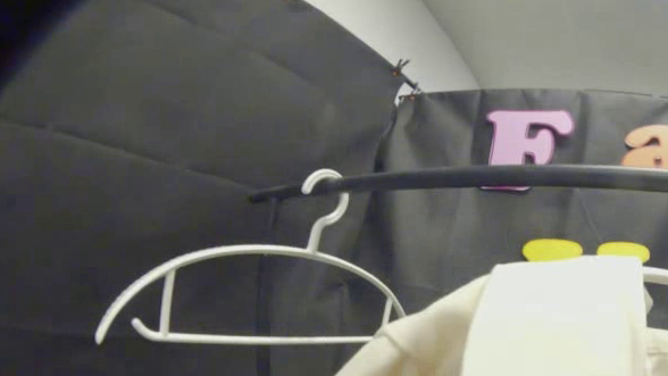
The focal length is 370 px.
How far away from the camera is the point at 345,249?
1112 millimetres

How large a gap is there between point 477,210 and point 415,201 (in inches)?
8.04

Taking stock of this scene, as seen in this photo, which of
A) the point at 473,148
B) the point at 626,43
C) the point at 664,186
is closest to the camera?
the point at 664,186

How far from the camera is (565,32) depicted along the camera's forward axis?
6.708 feet

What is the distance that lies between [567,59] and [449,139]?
189.5 cm

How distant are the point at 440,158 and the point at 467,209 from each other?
0.855ft

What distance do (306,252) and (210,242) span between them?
54.1 cm

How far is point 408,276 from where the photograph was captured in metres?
1.00

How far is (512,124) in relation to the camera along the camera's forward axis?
111.0 cm

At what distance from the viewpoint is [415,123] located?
135.7cm

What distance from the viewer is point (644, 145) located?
0.79m

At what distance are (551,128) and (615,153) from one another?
23.4 centimetres

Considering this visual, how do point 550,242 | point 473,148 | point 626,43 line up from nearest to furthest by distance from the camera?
point 550,242 < point 473,148 < point 626,43

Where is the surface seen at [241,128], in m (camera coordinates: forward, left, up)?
(0.950, 0.260, 0.186)

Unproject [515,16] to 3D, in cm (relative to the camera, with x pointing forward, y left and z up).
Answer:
(218.4, -108.2, 152.4)

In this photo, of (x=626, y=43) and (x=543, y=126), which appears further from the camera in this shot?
(x=626, y=43)

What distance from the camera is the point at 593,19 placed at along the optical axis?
5.916 feet

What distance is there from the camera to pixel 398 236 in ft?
3.54

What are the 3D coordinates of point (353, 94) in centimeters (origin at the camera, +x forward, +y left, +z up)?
(129.8, -4.4, 38.3)

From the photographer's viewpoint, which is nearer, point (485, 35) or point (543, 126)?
point (543, 126)

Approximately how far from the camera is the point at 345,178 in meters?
0.38

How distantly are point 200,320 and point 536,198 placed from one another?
956 millimetres

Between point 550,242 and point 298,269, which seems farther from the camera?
point 298,269
